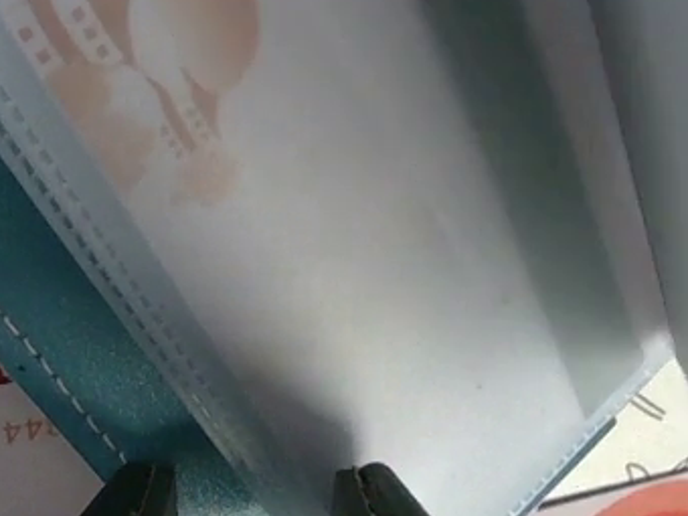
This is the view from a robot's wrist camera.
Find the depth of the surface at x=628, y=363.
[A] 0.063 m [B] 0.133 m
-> B
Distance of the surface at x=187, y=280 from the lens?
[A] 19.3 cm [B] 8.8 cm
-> B
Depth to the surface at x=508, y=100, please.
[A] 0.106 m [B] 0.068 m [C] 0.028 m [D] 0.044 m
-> A
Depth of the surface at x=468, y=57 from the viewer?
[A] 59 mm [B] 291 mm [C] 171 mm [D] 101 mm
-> D
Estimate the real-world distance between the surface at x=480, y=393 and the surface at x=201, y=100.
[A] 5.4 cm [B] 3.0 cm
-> A
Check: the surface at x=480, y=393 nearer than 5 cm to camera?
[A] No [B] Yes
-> A
